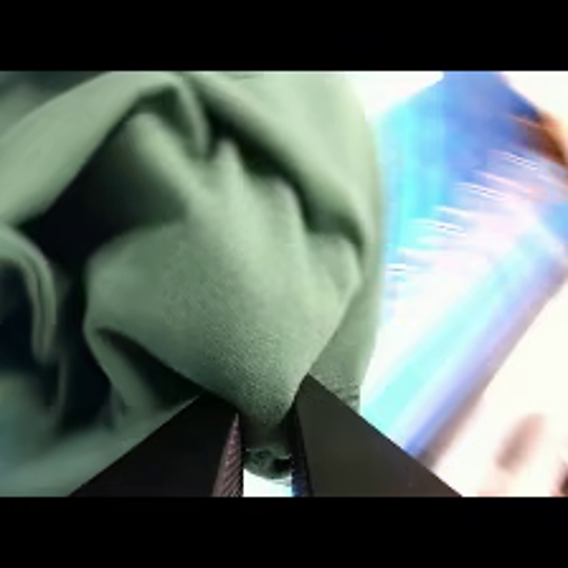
Question: From the camera, how far is pixel (488, 285)?
Answer: approximately 0.725 metres

Question: From the camera, how far is pixel (457, 346)?
Answer: approximately 0.676 metres

Question: From the camera, how far is pixel (412, 209)?
Answer: approximately 0.678 metres

Question: From the camera, how far is pixel (528, 467)?
Answer: approximately 0.693 metres

Question: From the camera, how far is pixel (412, 117)?
Answer: approximately 0.712 metres

Question: From the camera, how far is pixel (559, 343)?
Answer: approximately 0.781 metres

Question: Is pixel (439, 305) less than 0.4 metres from the camera? Reply YES or NO.
Answer: NO

Question: If you stretched a string from pixel (559, 343) straight to pixel (412, 117), how long would it be?
Answer: approximately 0.346 metres

